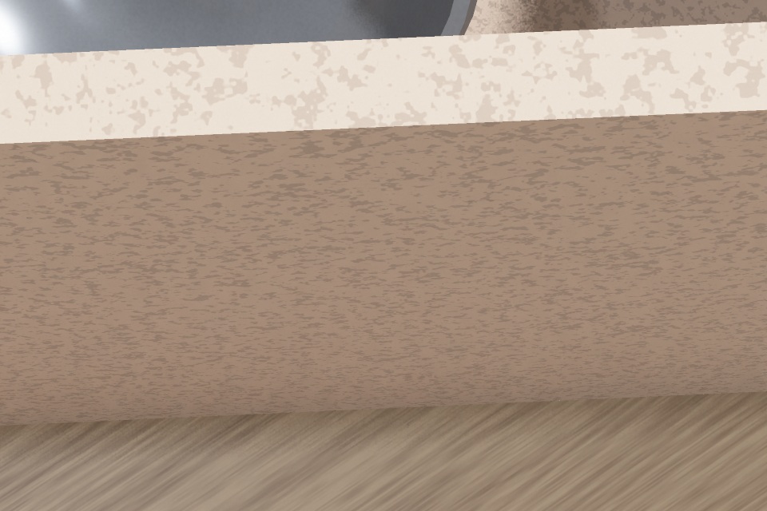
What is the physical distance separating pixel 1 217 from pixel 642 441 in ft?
0.71

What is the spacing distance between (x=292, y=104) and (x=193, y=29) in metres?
0.18

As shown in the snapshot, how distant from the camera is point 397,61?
0.684ft

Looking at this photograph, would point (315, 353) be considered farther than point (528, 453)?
No

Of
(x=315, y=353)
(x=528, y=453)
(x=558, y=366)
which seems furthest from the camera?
(x=528, y=453)

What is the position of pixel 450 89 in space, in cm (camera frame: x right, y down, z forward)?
(0.7, -1.8, 20.8)

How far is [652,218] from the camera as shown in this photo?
0.835 ft

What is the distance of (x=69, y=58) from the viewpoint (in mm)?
209

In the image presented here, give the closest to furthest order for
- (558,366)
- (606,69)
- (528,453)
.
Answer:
1. (606,69)
2. (558,366)
3. (528,453)

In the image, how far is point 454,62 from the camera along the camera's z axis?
0.684 feet

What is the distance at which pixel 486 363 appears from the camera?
1.204 feet

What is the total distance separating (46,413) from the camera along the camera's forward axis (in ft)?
1.34

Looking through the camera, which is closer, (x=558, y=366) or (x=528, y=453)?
(x=558, y=366)

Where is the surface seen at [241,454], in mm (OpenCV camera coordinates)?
(-32, 45, 419)

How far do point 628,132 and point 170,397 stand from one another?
19.8 centimetres

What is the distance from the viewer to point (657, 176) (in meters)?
0.23

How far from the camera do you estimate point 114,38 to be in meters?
0.39

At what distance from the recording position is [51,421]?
0.42 meters

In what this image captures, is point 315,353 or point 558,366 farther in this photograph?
point 558,366

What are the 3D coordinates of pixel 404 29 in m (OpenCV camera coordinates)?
(0.004, -0.043, 0.357)

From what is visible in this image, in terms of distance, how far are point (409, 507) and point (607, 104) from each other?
22.2cm

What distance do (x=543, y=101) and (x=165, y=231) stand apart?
6.5 centimetres

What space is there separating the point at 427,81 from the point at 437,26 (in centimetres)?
13.9
